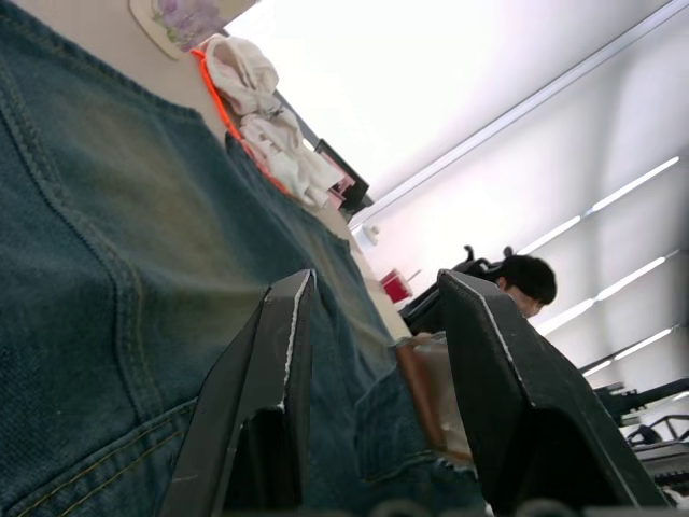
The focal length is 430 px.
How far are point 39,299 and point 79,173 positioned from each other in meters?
0.082

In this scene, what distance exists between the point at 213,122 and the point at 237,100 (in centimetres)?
9.0

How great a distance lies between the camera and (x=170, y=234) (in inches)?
8.91

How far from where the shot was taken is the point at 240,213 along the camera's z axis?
31.8cm

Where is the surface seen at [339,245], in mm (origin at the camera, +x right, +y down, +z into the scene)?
(-9, -13, 551)

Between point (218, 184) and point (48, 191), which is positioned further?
point (218, 184)

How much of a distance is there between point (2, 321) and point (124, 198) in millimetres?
105

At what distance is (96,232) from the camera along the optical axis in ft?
0.579

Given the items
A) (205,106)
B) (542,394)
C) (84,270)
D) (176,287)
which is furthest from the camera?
(205,106)

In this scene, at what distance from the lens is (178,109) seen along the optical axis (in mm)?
334

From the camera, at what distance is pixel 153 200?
0.233 m

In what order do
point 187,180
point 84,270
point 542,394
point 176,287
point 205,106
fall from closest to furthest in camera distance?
point 542,394
point 84,270
point 176,287
point 187,180
point 205,106

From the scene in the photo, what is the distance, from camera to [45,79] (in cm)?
21.4

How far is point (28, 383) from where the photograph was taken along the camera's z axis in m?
0.115

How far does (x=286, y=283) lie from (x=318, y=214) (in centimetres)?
50.5

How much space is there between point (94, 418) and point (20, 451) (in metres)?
0.022

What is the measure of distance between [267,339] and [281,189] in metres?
0.443

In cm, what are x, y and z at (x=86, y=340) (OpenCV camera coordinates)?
(-8.7, 2.9, 14.0)

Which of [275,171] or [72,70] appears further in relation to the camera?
[275,171]

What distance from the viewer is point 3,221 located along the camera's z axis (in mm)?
141

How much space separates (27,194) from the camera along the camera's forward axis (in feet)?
0.519

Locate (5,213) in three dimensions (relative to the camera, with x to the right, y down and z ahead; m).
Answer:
(-0.117, -0.014, 0.144)

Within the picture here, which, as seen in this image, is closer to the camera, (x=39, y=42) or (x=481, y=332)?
(x=481, y=332)
